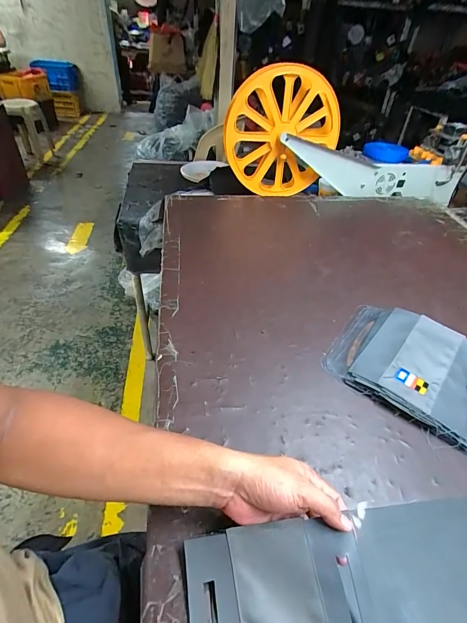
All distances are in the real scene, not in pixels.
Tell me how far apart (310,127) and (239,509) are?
3.754 ft

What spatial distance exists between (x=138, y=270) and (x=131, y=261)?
4.1 cm

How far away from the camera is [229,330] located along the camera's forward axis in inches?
24.05

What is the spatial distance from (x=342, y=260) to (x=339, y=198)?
0.400m

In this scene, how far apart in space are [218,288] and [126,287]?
1.083m

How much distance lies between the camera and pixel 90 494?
33.4 centimetres

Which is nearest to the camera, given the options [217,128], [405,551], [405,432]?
[405,551]

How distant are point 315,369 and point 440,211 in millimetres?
878

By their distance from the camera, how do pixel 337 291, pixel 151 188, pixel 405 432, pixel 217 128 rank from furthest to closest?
pixel 217 128, pixel 151 188, pixel 337 291, pixel 405 432

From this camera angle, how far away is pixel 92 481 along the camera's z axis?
0.329m

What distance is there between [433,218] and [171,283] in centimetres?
87.9

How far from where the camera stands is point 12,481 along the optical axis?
0.329 m

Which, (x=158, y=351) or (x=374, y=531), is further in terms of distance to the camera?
(x=158, y=351)

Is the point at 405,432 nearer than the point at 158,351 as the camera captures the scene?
Yes

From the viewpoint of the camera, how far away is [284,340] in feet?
1.981

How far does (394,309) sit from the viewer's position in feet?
2.231

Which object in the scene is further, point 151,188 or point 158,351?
point 151,188

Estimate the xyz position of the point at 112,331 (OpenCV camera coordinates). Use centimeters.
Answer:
(-61.5, 10.3, 165.5)

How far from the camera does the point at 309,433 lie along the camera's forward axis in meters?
0.470

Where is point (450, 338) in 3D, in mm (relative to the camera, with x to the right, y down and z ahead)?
(407, 51, 611)

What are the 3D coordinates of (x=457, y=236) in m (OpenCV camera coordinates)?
(0.662, -0.221, 0.962)

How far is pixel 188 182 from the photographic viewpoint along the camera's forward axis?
1.398m

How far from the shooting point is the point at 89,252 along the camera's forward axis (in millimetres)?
2181
